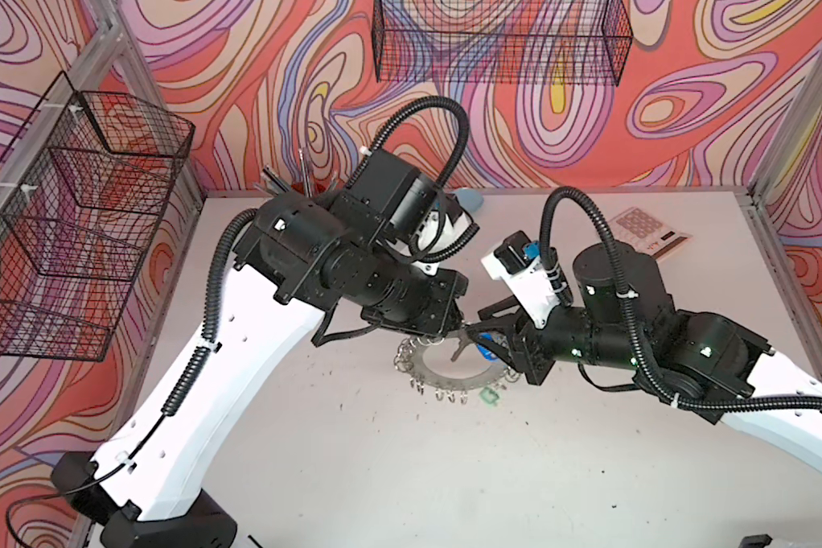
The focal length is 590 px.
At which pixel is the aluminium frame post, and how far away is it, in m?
(151, 93), 1.058 m
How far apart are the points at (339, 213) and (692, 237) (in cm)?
84.1
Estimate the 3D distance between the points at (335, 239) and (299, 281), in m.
0.038
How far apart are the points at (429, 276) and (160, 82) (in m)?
0.785
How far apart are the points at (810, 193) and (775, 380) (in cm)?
80.1
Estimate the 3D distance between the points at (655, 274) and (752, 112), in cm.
82.3
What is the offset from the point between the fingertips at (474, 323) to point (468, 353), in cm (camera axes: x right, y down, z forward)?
-0.7, 3.6, 0.4
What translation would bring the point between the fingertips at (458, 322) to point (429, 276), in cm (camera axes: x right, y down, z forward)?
-2.8, -5.5, -8.2
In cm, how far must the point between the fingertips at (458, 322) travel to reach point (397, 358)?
10.4
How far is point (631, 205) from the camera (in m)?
1.219
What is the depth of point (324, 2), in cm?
98.0
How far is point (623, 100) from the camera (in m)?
1.138
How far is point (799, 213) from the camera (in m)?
1.158
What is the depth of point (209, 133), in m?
1.163
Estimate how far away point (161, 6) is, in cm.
96.8
